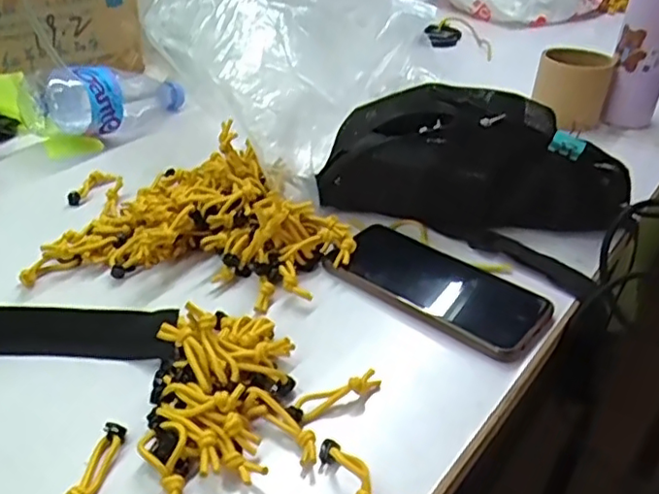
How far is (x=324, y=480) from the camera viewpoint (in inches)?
12.91

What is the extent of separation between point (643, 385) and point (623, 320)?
0.145 metres

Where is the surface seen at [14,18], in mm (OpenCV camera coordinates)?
(-357, -258, 686)

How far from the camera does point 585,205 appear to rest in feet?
1.711

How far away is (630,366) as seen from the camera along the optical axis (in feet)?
3.420

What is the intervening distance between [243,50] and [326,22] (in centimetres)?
22.0

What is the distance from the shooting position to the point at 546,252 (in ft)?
1.659

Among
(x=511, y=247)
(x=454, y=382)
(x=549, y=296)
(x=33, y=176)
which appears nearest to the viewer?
(x=454, y=382)

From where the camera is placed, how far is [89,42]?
29.78 inches

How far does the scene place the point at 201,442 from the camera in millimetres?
312

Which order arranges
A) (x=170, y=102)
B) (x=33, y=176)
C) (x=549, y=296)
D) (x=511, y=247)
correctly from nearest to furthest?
(x=549, y=296) → (x=511, y=247) → (x=33, y=176) → (x=170, y=102)

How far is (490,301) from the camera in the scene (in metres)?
0.443

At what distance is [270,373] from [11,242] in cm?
28.0

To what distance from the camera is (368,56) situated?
80.3 centimetres

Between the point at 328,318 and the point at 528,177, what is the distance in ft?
0.689

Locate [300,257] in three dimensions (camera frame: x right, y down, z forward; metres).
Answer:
(-0.023, 0.008, 0.474)

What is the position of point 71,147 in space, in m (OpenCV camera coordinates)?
(-0.269, -0.104, 0.630)

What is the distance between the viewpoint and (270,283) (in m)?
0.438

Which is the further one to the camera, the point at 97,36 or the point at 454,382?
the point at 97,36

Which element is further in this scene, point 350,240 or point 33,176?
point 33,176

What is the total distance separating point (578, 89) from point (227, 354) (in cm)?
57.3

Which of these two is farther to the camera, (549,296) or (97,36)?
(97,36)

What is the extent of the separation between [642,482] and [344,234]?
0.966 m
